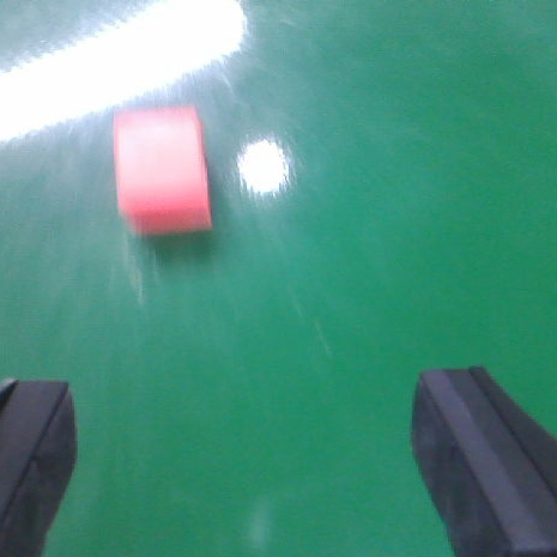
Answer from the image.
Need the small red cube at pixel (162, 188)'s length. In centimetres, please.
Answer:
5.7
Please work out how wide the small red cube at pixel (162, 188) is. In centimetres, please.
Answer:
3.3
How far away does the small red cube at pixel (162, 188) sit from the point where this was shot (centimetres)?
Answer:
22.1
